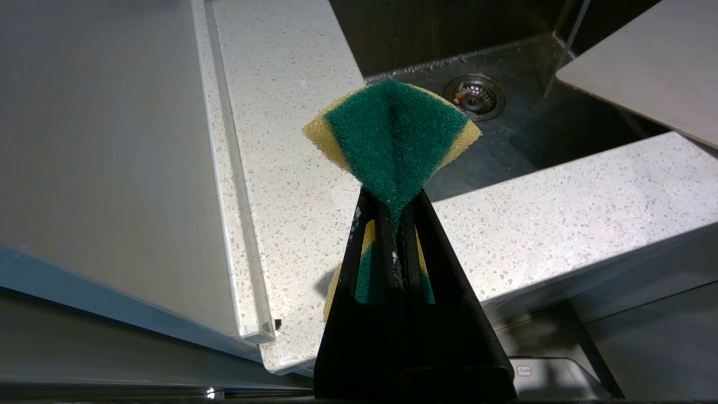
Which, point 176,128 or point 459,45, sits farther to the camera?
point 459,45

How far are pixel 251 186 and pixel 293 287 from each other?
0.372 ft

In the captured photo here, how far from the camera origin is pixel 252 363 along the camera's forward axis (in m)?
0.310

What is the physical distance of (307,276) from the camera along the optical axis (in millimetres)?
322

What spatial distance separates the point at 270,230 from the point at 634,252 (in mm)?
338

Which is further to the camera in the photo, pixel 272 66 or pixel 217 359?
pixel 272 66

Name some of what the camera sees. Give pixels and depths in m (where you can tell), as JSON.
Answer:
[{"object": "speckled tabletop", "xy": [561, 212], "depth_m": 0.348}, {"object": "sponge", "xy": [393, 134]}]

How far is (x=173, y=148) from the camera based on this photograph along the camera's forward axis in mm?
252

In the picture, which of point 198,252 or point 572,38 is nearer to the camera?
point 198,252

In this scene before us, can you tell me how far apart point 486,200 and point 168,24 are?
33.5cm

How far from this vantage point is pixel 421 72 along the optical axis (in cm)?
73.1

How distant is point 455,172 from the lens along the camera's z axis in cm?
61.5

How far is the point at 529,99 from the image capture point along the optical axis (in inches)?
27.52

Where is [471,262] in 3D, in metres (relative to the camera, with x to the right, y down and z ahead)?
(0.101, 0.052, 0.326)

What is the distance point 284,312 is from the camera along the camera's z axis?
0.308 meters

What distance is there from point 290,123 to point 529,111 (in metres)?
0.493

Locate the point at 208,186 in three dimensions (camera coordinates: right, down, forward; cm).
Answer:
(-12.1, -1.5, 29.4)

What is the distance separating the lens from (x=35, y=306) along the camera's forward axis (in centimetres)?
13.2
